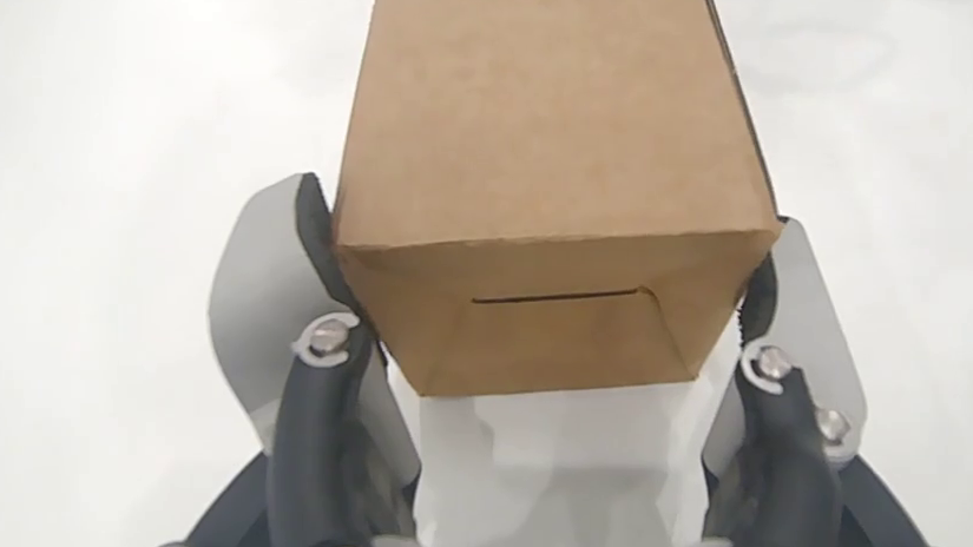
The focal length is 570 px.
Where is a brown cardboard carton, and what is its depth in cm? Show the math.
Location: (556, 208)
Edge pixels: (338, 192), (763, 167)
Size in the image = √((763 - 338)² + (192 - 167)²) = 426 px
Real size ≈ 8.0 cm
Depth = focal length × real size / size in the image = 570 × 8.0 / 426 = 10.7 cm
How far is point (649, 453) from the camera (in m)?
0.153
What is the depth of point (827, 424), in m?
0.083
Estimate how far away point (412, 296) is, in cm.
11.2
